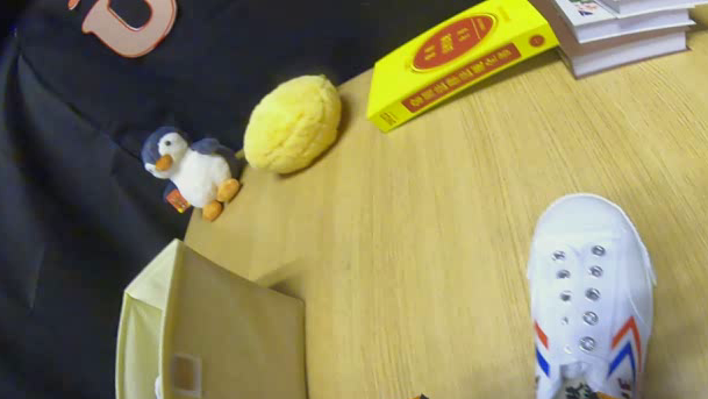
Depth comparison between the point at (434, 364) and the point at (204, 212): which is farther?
point at (204, 212)
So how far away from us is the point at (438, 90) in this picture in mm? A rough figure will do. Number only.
464
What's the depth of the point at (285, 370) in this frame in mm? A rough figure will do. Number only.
353
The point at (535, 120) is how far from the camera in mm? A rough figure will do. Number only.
374
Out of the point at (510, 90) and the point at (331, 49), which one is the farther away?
point at (331, 49)
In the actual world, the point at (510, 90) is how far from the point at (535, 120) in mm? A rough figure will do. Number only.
77
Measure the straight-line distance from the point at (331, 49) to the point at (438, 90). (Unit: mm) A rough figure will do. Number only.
389
